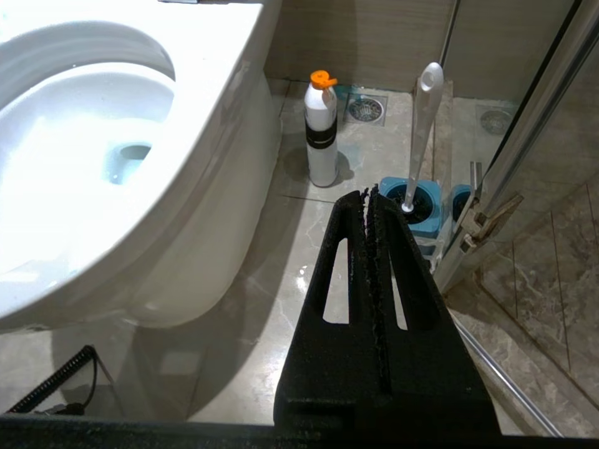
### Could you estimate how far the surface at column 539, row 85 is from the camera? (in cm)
28.2

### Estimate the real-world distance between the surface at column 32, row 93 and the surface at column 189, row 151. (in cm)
32.6

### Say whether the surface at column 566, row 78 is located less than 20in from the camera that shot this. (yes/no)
yes

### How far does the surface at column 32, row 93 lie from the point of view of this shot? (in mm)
584

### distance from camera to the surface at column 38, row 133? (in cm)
59.9

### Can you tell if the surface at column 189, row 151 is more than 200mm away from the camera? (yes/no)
yes

